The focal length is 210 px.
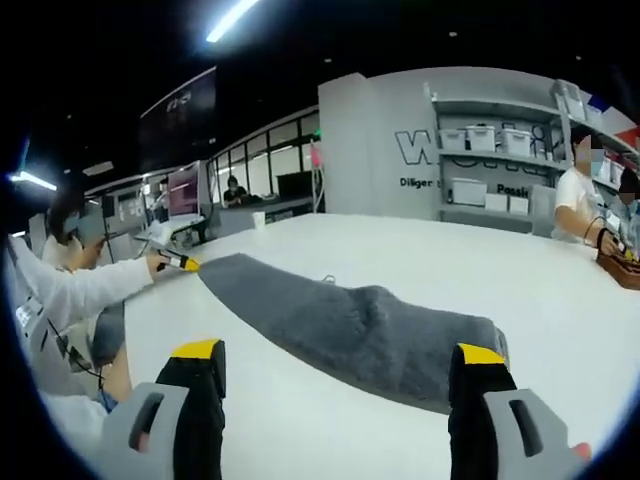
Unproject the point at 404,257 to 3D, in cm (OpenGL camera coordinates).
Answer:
(20.5, -2.6, -56.9)

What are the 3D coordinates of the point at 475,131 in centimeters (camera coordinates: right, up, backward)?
(132.9, 107.6, -139.0)

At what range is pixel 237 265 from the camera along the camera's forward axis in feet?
1.834

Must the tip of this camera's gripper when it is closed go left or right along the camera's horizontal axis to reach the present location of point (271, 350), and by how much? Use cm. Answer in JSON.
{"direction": "left", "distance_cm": 9.6}

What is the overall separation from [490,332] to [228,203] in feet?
11.596

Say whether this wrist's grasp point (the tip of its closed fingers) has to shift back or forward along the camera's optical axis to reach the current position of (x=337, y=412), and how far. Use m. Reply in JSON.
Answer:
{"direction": "forward", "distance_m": 0.041}

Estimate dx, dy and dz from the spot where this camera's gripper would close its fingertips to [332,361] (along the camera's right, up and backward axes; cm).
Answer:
(-1.0, -8.5, -10.8)

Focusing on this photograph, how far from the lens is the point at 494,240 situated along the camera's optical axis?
0.646 metres

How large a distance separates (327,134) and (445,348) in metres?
3.191

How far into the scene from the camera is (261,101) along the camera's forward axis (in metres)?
3.254

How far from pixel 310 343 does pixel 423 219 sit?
2.668m

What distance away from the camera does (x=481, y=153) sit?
4.721ft

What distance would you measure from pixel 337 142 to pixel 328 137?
17.1 cm

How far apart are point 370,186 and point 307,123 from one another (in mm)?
2108

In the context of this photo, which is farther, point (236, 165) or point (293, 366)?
point (236, 165)

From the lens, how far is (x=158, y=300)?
0.384m

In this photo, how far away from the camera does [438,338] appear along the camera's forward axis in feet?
0.810

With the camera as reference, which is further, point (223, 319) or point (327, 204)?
point (327, 204)

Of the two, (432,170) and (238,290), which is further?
(432,170)

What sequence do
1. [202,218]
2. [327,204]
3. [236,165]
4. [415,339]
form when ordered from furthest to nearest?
[236,165], [327,204], [202,218], [415,339]

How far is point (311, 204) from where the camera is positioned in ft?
10.470

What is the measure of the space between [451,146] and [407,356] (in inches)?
87.58

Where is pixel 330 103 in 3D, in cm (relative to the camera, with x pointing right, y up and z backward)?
(-1.2, 216.9, -263.6)

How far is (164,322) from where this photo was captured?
30.5cm

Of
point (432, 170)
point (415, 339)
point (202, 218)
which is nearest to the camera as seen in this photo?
point (415, 339)

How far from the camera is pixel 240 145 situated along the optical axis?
5.084 m

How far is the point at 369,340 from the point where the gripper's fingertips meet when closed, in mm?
158
